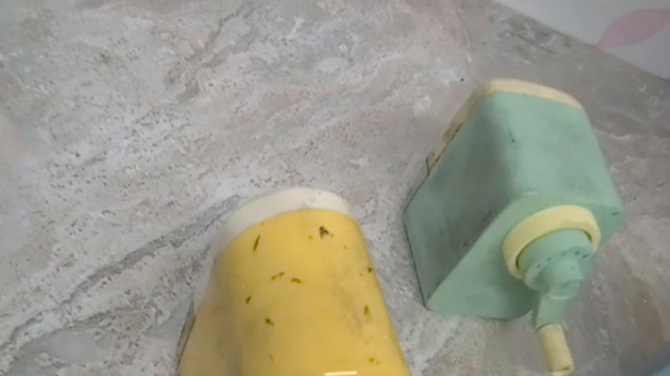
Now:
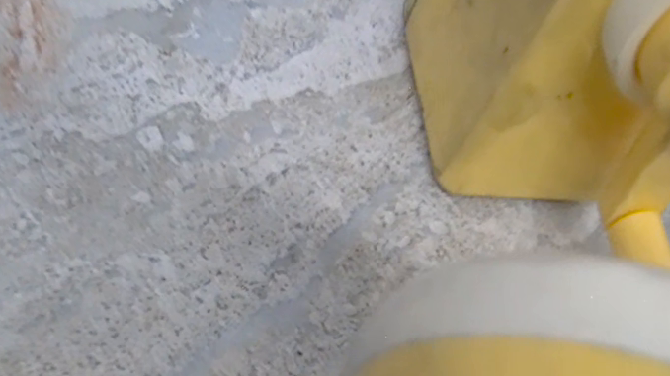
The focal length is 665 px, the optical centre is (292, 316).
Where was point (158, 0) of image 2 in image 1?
out of view
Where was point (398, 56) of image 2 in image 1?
out of view
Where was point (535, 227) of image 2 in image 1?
out of view
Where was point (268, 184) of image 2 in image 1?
out of view
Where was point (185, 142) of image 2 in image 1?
out of view
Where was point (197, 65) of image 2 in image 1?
out of view
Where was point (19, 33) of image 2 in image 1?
out of view
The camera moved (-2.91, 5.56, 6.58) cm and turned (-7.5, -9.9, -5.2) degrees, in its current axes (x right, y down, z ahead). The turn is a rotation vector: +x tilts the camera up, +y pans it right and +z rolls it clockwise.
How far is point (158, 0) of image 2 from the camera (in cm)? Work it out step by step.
Same point in image 1: out of view, so can't triangulate
Depth ≈ 16.5 cm
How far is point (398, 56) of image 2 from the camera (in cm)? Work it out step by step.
Same point in image 1: out of view, so can't triangulate
Depth ≈ 17.6 cm
